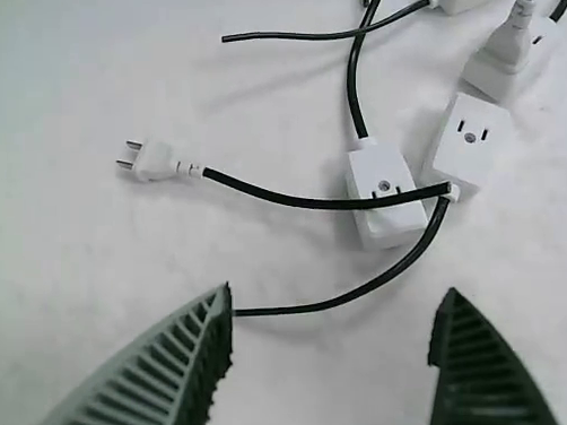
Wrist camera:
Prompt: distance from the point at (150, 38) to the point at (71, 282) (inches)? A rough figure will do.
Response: 5

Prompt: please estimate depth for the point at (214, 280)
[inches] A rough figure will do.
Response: 9

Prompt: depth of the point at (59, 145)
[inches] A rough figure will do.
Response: 10

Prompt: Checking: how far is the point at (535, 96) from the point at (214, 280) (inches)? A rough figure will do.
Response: 7

